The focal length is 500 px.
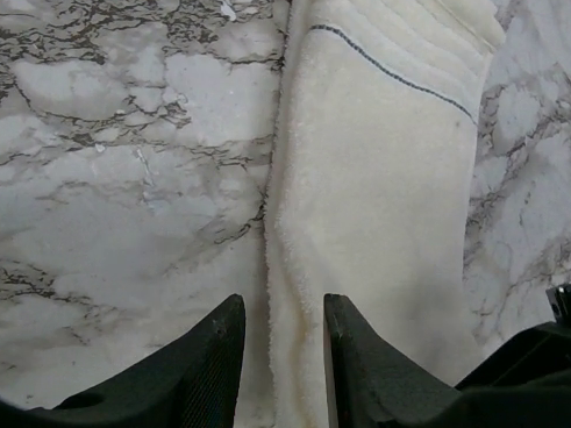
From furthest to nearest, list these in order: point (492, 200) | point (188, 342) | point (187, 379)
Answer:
1. point (492, 200)
2. point (188, 342)
3. point (187, 379)

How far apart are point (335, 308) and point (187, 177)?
123 mm

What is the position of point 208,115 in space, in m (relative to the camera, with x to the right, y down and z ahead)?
(-0.035, -0.045, 0.236)

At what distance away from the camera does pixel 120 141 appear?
21.2 cm

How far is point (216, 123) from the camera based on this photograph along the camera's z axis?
239 mm

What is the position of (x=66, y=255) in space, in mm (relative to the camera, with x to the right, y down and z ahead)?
(-84, 16, 198)

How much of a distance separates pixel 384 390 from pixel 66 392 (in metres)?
0.16

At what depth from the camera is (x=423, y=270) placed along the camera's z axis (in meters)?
0.30

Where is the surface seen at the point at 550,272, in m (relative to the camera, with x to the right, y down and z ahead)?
(0.233, 0.052, 0.429)

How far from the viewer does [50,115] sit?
0.20m

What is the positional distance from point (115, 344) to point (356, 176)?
5.91 inches

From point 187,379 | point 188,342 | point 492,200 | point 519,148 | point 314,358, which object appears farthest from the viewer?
point 519,148

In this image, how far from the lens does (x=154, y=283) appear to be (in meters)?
0.22

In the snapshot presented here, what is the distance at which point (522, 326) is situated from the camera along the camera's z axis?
0.40m

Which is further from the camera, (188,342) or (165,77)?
(165,77)

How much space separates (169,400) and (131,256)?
5.82 inches

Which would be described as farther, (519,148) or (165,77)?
(519,148)

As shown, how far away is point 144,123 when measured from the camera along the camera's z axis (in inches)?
8.58

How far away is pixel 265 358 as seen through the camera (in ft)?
0.82

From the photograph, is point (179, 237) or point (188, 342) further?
point (179, 237)

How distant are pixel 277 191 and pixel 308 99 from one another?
5.0cm

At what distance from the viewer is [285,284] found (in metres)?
0.24
